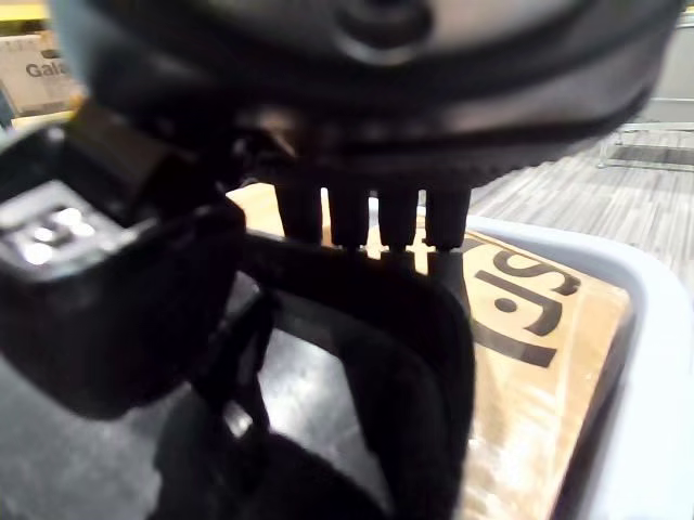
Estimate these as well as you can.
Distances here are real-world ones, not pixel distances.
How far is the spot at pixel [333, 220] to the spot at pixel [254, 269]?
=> Looks like 1.3 inches.
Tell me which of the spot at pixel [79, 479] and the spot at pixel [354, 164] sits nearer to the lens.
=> The spot at pixel [354, 164] is closer to the camera.
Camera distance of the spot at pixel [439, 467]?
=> It's about 3.4 inches away.
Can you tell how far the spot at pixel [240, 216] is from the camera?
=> About 2.5 inches.
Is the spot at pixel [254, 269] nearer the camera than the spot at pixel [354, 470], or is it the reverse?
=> The spot at pixel [354, 470] is in front.
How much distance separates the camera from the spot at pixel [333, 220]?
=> The depth is 4.3 inches.
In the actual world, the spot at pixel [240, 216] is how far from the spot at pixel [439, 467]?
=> My estimate is 3.1 inches.
